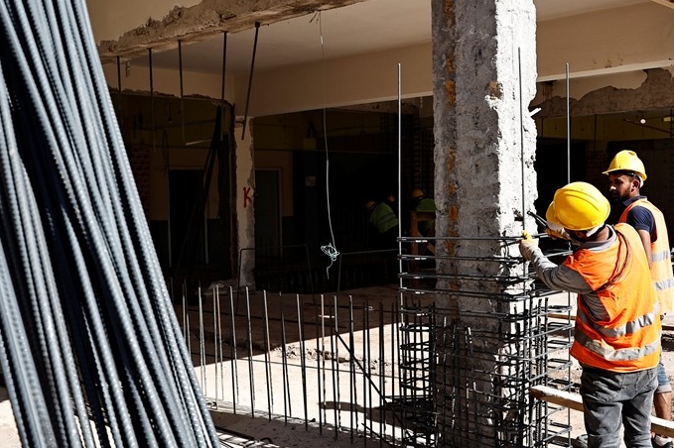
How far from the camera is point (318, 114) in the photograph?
1745 centimetres

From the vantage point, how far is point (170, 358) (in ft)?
8.15

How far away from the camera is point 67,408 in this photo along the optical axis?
218 centimetres

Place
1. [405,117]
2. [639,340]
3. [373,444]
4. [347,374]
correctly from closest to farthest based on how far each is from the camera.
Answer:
[639,340] < [373,444] < [347,374] < [405,117]

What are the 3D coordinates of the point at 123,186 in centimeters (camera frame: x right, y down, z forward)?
(-68, -12, 254)

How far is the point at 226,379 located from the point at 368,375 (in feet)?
7.54

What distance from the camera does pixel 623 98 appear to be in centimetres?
1232

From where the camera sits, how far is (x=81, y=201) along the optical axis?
91.6 inches

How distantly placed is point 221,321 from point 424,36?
4.62 metres

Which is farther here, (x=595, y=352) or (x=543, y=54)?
(x=543, y=54)

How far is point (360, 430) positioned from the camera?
220 inches

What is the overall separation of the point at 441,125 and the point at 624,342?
1682mm

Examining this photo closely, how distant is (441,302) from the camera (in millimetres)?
4720

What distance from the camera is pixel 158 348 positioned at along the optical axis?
2406mm

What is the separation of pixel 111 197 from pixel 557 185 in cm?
1980

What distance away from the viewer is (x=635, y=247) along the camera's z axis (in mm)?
3794

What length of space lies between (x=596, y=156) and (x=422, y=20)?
11.7m

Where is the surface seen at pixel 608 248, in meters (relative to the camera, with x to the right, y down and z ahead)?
(1.32, 0.12, 3.68)

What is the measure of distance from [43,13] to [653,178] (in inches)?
830

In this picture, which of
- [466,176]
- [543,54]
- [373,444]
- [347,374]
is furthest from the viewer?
[543,54]

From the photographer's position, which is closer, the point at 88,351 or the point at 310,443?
the point at 88,351

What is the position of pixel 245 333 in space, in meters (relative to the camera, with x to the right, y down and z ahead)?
(-1.10, 1.33, 9.46)

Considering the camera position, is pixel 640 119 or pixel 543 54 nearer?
pixel 543 54
